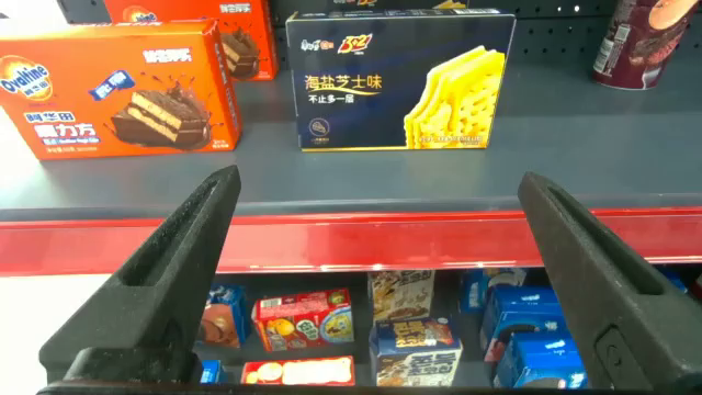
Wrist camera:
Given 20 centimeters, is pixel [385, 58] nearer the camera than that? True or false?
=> False.
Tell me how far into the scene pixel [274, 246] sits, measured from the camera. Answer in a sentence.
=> Pixel [274, 246] lies at roughly 25.7 centimeters from the camera.
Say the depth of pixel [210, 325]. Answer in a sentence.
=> In this image, the depth of pixel [210, 325] is roughly 56.3 centimeters.
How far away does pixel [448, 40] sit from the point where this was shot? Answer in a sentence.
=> Along the camera's viewing axis, pixel [448, 40] is 25.8 centimeters out.
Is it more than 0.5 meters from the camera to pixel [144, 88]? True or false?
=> False.
